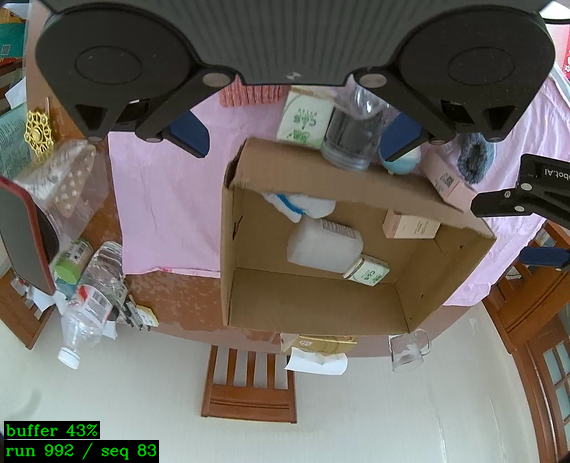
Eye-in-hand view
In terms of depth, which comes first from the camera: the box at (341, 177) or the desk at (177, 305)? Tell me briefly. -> The box, it seems.
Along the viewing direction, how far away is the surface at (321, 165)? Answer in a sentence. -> Its depth is about 24.1 cm.
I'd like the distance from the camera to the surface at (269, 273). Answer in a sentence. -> That's 40.2 cm.
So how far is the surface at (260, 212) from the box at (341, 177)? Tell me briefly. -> Around 13.9 cm.
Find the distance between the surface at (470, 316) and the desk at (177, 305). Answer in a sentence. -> My estimate is 197.7 cm.
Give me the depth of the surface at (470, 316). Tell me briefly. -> Roughly 156.9 cm.
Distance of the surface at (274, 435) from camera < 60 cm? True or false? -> false
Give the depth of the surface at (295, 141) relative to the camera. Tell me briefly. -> Around 26.0 cm.
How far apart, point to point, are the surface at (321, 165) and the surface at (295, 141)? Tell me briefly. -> Straight line: 4.2 cm.
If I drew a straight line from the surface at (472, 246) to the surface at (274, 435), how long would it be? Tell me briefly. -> Close to 104.6 cm.
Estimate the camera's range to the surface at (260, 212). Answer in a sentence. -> I'd estimate 33.8 cm.
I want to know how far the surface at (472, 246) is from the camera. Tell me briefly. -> About 27.1 cm from the camera.
